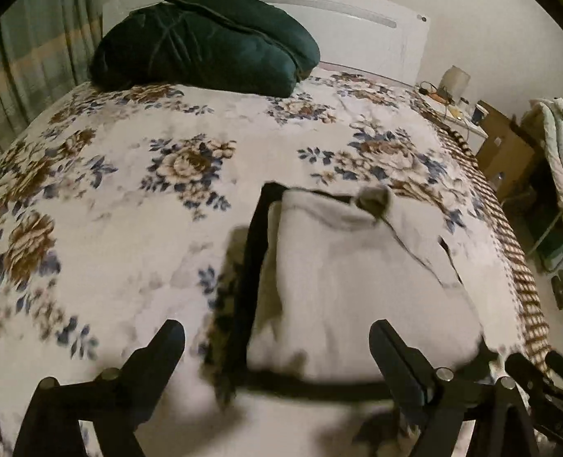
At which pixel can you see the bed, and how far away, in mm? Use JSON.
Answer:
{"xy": [109, 227], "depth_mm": 342}

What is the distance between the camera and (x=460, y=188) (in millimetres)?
529

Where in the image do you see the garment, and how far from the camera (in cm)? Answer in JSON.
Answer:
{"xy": [356, 284], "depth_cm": 17.5}

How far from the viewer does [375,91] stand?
2.840 feet

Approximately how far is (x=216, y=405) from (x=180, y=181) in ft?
1.18

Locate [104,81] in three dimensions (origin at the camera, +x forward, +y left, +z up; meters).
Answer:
(0.619, 0.620, 0.550)

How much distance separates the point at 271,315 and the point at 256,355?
32 mm

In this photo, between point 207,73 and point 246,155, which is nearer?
point 246,155

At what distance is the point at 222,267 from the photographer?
33.2 cm

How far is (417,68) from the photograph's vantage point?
1.04m

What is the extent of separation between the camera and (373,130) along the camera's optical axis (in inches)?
24.97

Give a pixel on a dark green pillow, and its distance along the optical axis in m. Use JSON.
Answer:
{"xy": [208, 42], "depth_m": 0.593}

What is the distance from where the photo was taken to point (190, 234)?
35.6cm

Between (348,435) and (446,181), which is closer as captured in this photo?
(348,435)

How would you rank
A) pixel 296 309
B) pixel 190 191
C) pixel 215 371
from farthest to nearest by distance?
pixel 190 191 → pixel 215 371 → pixel 296 309

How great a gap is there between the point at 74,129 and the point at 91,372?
0.66 meters

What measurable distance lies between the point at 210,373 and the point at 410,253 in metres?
0.25

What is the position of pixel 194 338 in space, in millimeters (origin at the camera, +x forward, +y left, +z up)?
(269, 104, -131)

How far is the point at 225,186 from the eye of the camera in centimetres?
42.3

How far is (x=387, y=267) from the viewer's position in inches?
7.31
